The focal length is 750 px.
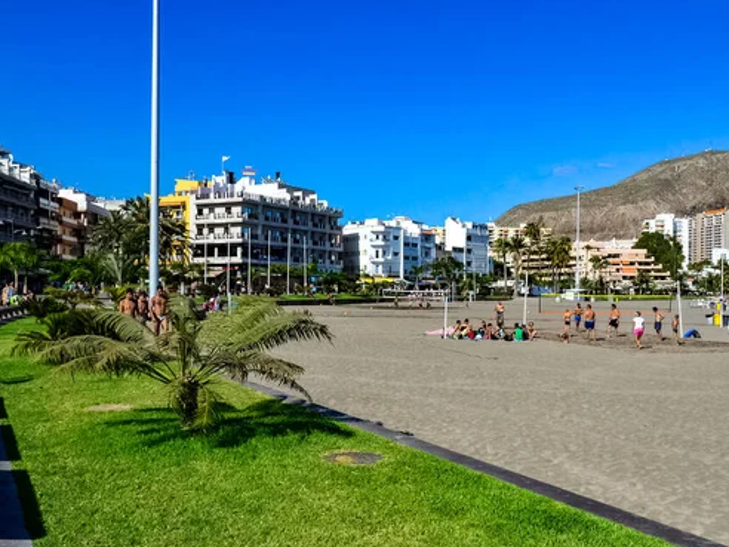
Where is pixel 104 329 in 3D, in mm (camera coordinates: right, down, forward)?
(-4282, 929, 12260)

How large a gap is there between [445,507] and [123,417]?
514 centimetres

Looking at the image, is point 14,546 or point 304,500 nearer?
point 14,546

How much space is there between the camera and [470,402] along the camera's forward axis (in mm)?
13537

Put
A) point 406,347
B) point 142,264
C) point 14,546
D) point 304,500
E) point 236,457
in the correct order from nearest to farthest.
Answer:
1. point 14,546
2. point 304,500
3. point 236,457
4. point 406,347
5. point 142,264

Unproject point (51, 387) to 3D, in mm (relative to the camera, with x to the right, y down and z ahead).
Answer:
(-5111, 1862, 12120)

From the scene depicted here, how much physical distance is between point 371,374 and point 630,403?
6.12 meters

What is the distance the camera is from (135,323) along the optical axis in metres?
9.95

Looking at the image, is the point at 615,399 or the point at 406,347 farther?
the point at 406,347

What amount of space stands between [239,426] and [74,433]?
1917 mm

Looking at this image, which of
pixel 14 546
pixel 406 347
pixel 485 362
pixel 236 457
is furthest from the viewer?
pixel 406 347

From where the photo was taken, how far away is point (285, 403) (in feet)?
37.4

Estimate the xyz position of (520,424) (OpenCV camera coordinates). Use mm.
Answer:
(2329, 2256, 11340)

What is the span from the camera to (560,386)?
16.3 metres

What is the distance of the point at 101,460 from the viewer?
291 inches

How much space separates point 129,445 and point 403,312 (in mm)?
54773

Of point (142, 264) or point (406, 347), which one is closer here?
point (406, 347)

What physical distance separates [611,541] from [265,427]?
15.8 feet

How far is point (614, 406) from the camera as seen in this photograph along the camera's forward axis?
1335 centimetres

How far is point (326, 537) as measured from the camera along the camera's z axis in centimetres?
535

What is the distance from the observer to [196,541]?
521cm

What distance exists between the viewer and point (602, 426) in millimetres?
11384

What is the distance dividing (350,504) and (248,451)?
6.89ft
